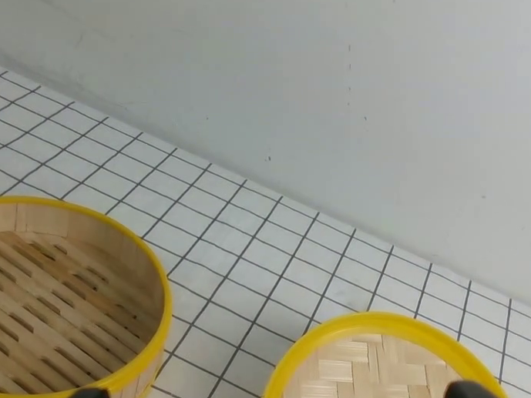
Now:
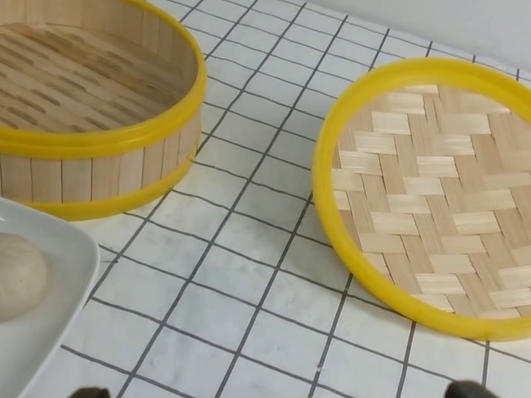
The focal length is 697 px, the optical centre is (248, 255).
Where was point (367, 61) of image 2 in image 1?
[330, 268]
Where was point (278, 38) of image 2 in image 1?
[251, 239]
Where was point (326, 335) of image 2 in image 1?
out of view
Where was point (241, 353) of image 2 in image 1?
out of view
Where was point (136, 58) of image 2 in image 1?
[112, 276]
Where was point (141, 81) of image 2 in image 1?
[113, 302]
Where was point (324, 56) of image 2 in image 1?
[290, 260]
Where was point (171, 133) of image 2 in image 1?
[130, 382]
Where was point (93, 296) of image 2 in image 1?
out of view
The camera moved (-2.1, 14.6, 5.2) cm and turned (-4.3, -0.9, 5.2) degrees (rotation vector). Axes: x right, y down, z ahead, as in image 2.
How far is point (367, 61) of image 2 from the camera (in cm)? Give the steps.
Match in image 1: (330, 268)
Lens distortion: small
Without the rotation = (330, 268) rotated by (4.3, 0.9, -5.2) degrees = (340, 208)
Shift in y = 208 − 61 = 147 px
Pixels from centre = 208 − 255 = -47 px
Depth = (focal length × move down − pixels from centre × move ahead) / shift = (697 × 14.6 − (-47) × 5.2) / 147 = (10176.2 − (-244.4)) / 147 = 10420.6 / 147 = 70.9 cm
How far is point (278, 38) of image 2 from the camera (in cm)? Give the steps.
Match in image 1: (251, 239)
Lens distortion: small
Without the rotation = (251, 239) rotated by (4.3, 0.9, -5.2) degrees = (258, 186)
Shift in y = 186 − 38 = 148 px
Pixels from centre = 186 − 255 = -69 px
Depth = (focal length × move down − pixels from centre × move ahead) / shift = (697 × 14.6 − (-69) × 5.2) / 148 = (10176.2 − (-358.8)) / 148 = 10535 / 148 = 71.2 cm
